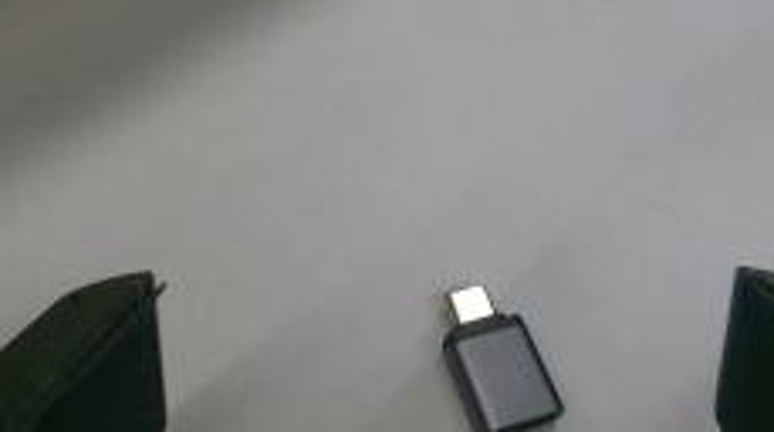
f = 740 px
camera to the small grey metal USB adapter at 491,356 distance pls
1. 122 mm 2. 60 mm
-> 1
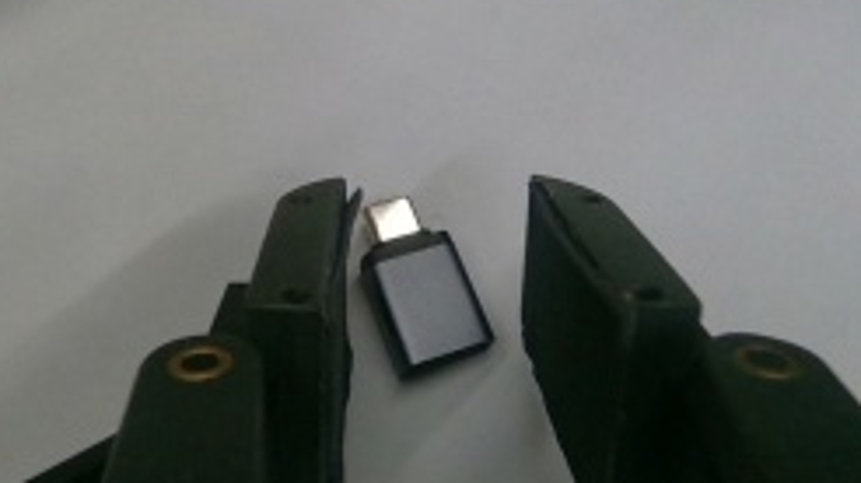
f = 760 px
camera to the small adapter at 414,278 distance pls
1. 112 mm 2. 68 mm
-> 1
